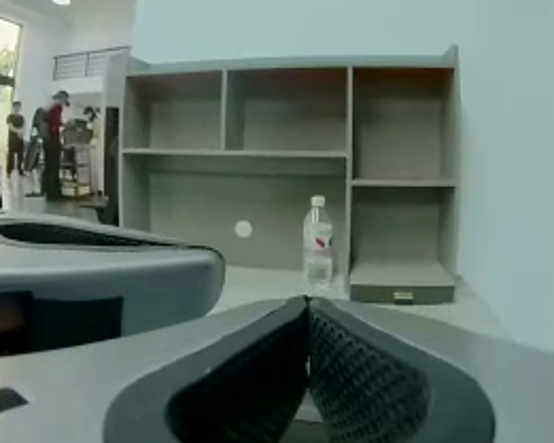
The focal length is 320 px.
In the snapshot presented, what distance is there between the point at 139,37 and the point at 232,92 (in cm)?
46.3

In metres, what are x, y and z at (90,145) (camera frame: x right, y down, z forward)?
(-2.742, -0.999, 4.303)

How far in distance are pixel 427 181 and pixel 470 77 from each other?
342 millimetres

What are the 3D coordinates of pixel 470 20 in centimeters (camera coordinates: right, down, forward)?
(53.6, -54.0, 67.3)

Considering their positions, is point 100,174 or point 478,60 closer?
point 478,60

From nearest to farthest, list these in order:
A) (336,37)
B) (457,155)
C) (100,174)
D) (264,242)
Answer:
1. (457,155)
2. (336,37)
3. (264,242)
4. (100,174)

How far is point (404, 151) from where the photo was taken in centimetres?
79.7

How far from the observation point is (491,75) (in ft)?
2.291

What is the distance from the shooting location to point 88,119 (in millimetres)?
4303

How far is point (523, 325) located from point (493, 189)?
447mm

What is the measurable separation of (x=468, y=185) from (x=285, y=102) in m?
0.556

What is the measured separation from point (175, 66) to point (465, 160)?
0.824 metres

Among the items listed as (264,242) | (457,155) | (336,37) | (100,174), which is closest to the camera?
(457,155)

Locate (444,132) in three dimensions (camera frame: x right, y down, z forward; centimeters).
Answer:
(42.6, -21.4, 72.4)

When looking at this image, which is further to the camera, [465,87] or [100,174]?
[100,174]

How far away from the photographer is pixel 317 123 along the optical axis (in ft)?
2.694

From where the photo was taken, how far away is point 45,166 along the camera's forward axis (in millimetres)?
3816

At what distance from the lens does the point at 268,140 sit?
86.2 centimetres

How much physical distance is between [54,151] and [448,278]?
4.830 metres

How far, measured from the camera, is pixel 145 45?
0.909 metres

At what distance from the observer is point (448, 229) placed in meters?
0.731

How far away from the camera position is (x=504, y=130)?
2.383 feet
